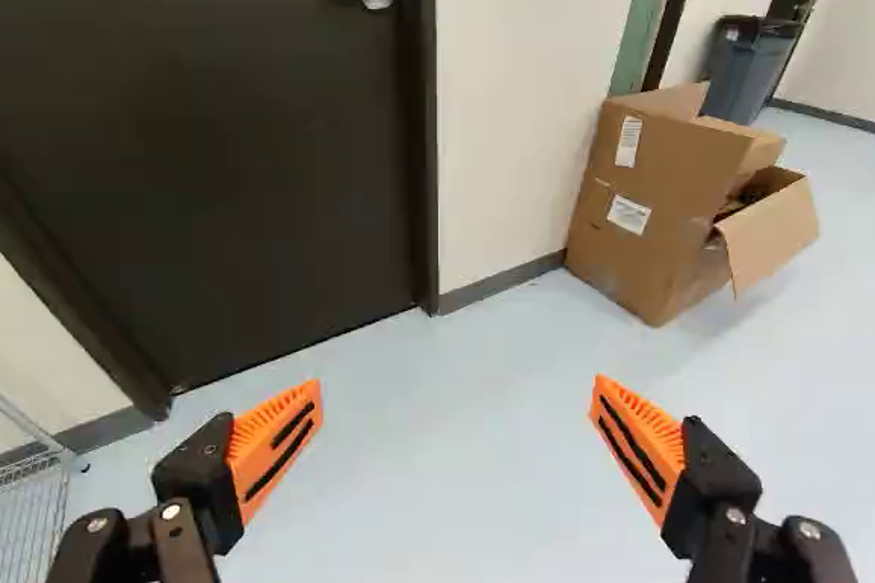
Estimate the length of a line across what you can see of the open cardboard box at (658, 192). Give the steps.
Real size ≈ 72.5 cm
Endpoints: (593, 143), (770, 275)
Size in the image = √((770 - 593)² + (275 - 143)²) = 221 px
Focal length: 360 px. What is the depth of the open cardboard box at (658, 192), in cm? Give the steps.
Depth = focal length · real size / size in the image = 360 · 72.5 / 221 = 118.1 cm
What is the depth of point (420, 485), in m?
0.934
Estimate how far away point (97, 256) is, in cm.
84.2
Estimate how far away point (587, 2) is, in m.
0.990
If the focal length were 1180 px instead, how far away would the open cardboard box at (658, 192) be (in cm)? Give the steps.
Depth = focal length · real size / size in the image = 1180 · 72.5 / 221 = 387.1 cm
